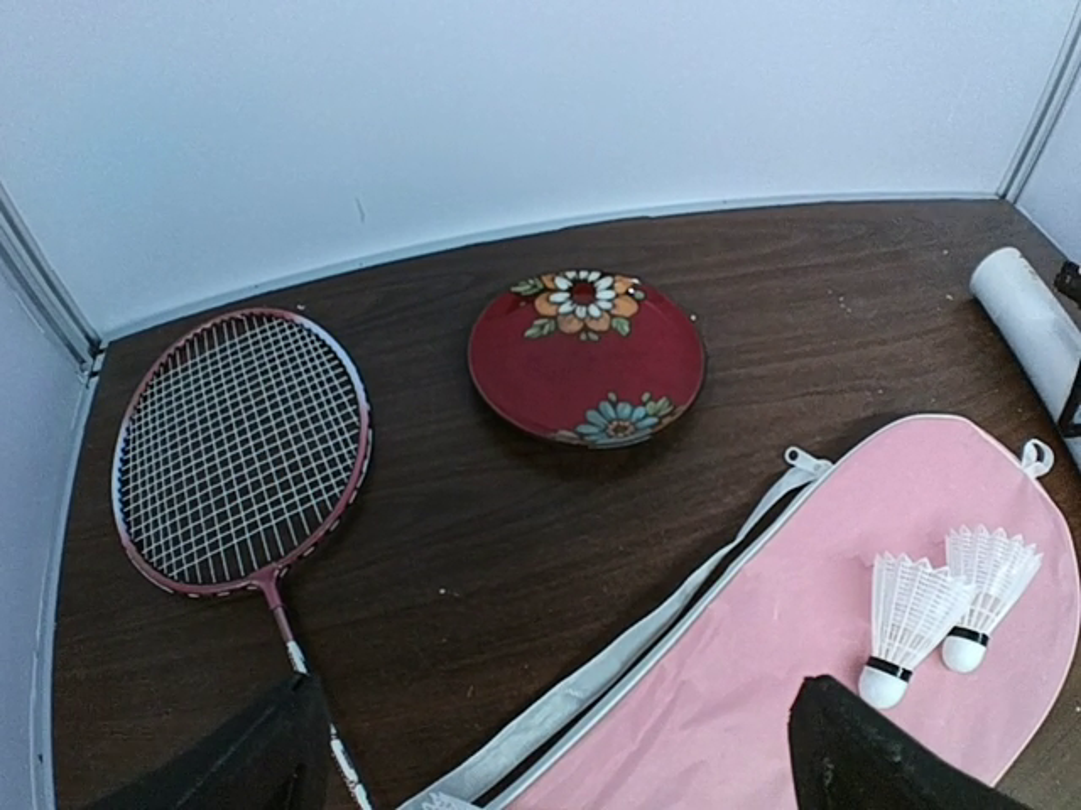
Q1. If I flick the pink-handled racket sideways toward whichever left-or-right border of the image is farthest, does it go left or right?
A1. right

Q2. To push the pink-handled racket off the nearer of the photo's left and right edges, which side of it do I poke, right or left?
A2. right

